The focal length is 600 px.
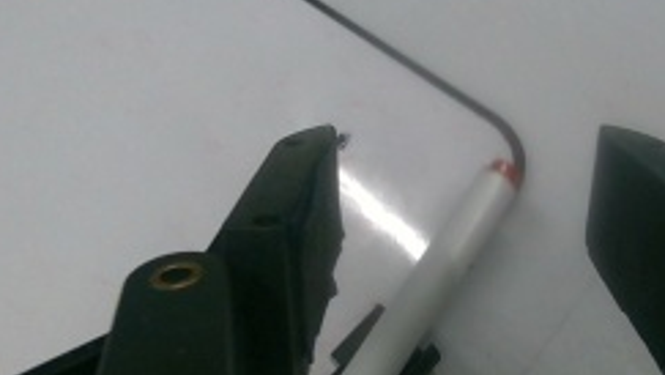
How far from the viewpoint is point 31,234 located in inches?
6.18

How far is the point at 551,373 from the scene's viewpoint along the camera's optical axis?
0.435 ft

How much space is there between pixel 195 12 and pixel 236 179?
6.8 cm

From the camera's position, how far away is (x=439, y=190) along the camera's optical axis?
0.16m

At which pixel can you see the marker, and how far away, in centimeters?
(428, 294), 14.1 centimeters

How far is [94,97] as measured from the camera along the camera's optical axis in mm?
180

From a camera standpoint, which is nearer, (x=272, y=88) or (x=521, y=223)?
(x=521, y=223)

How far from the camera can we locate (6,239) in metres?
0.16

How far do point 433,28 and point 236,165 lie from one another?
0.265 ft

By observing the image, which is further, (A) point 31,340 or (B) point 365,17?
(B) point 365,17

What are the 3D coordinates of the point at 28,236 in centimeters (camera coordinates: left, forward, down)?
(7.3, 15.6, 1.2)

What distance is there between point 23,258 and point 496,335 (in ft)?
0.37

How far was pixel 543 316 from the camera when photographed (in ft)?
0.46

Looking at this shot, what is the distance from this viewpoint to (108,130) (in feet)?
0.57

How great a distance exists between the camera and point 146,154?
16.8 cm

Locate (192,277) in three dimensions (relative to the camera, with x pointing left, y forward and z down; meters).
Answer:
(0.016, 0.072, 0.010)

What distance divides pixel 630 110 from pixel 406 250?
0.283 ft

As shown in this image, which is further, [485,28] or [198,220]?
[485,28]
